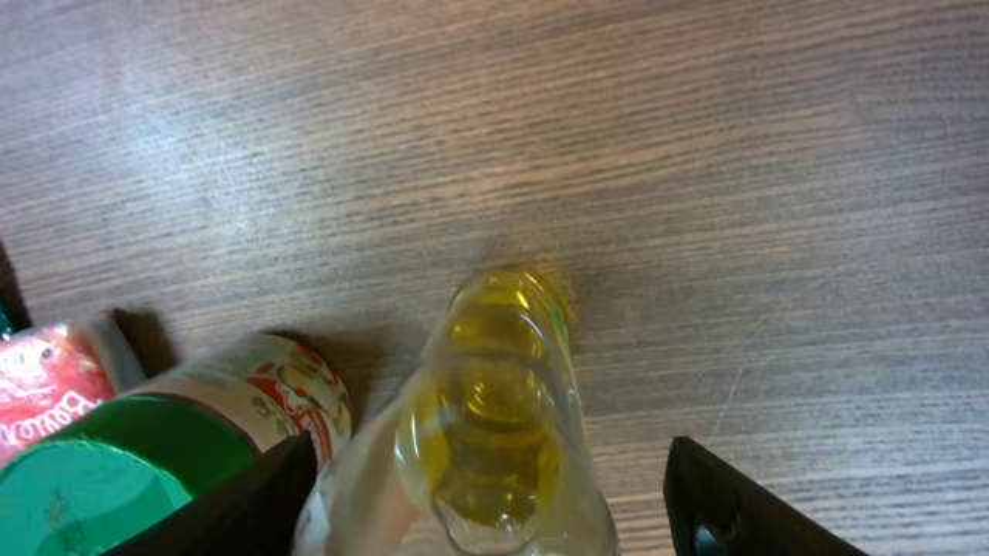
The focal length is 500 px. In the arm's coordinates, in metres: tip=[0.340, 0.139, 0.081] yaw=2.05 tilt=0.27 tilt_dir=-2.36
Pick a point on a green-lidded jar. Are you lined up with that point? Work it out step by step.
Green-lidded jar: pixel (115, 471)
Where the gripper would land: (511, 328)
Error right in the image ≈ -0.087 m
Error up in the image ≈ -0.014 m
Image right, in the arm's axes = (cos(yaw), sin(yaw)) = (cos(2.05), sin(2.05)) = (-0.461, 0.887)
Image up, in the arm's axes = (-sin(yaw), cos(yaw)) = (-0.887, -0.461)
Move = error right × image right + error up × image up = -0.087 × (-0.461, 0.887) + (-0.014) × (-0.887, -0.461) = (0.053, -0.071) m
Target = tip + move = (0.340, 0.139) + (0.053, -0.071) = (0.393, 0.068) m
Distance to move = √(0.053² + (-0.071)²) = 0.089 m
Lined up (within 0.02 m)? 0.089 ≥ 0.02, so no
